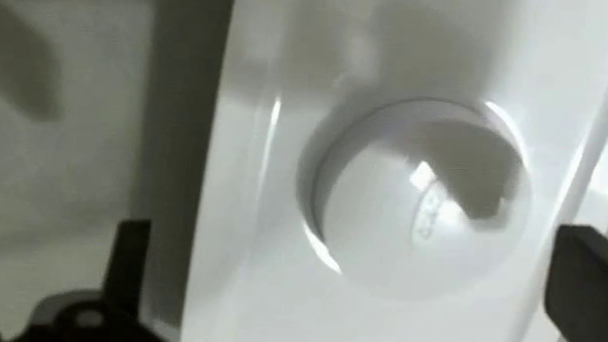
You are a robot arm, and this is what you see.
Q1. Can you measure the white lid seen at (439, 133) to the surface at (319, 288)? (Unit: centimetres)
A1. 6.7

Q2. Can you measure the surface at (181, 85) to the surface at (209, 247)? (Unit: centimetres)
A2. 4.9

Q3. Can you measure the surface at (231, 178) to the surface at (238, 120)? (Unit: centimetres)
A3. 1.8

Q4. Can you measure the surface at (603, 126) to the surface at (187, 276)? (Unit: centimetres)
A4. 13.1

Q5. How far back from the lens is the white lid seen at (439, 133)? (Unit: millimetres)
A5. 196

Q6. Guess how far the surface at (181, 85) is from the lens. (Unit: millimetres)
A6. 198

